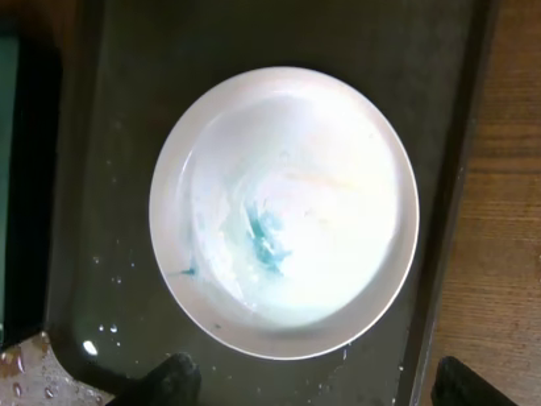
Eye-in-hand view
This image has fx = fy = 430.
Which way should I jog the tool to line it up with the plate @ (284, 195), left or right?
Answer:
left
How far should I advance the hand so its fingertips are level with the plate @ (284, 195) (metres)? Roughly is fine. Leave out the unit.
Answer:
0.20
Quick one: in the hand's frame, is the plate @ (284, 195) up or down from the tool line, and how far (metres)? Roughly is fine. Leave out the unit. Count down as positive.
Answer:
0.03
